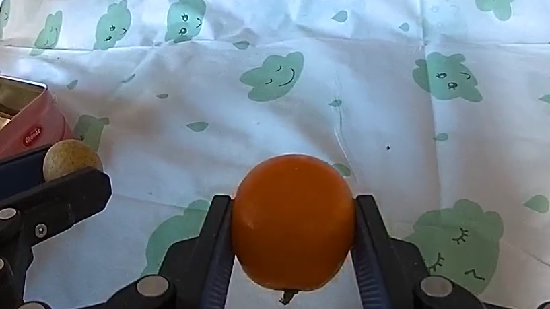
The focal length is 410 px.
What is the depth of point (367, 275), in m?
0.092
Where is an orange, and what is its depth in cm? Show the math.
Position in the image: (293, 209)
Endpoints: (231, 228), (353, 228)
Size in pixels = 353 - 231 = 122 px
Physical size ≈ 3.2 cm
Distance = focal length * physical size / size in pixels = 410 * 3.2 / 122 = 10.8 cm
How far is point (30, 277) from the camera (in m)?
0.169
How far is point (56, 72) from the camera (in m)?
0.359
